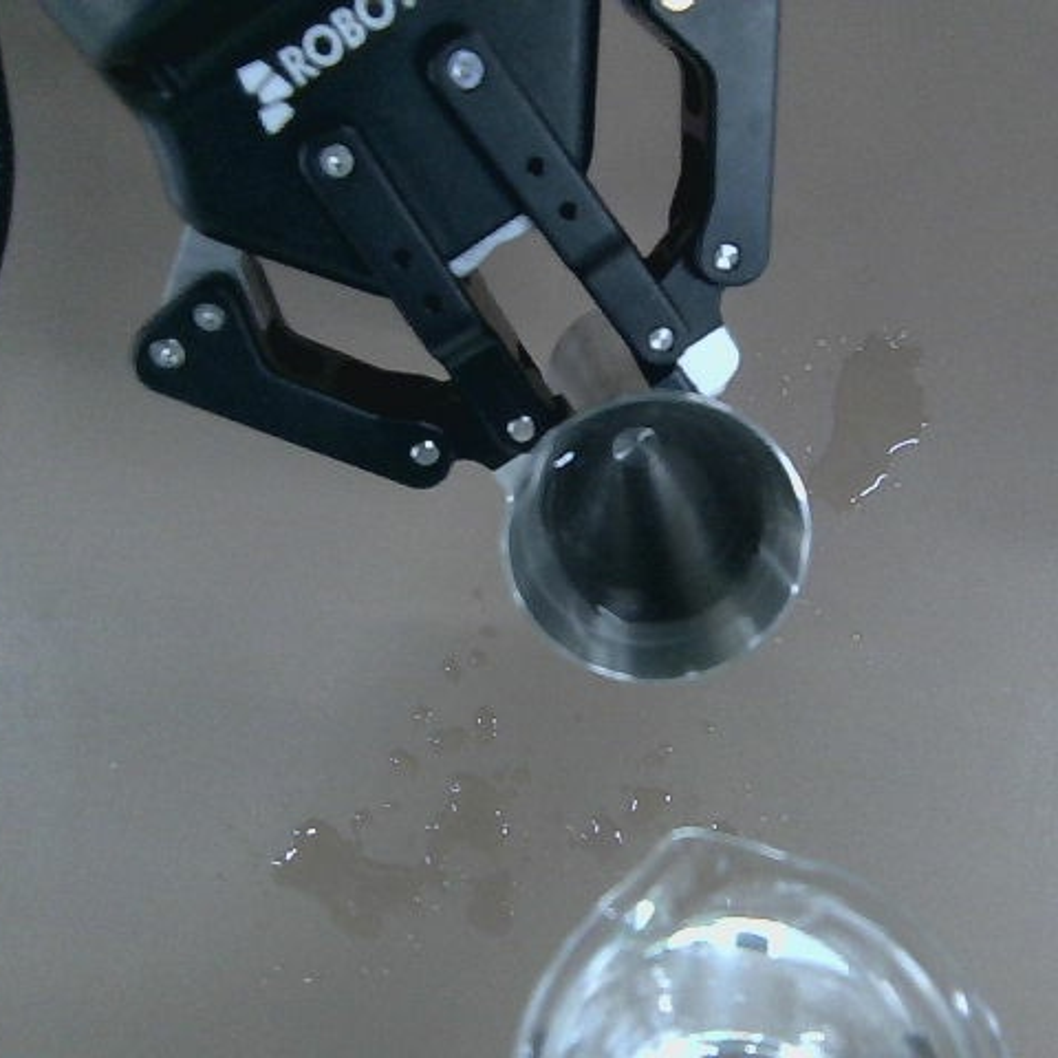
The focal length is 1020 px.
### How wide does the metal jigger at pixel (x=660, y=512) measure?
About 4.8 centimetres across.

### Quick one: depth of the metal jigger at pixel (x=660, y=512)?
17.8 centimetres.

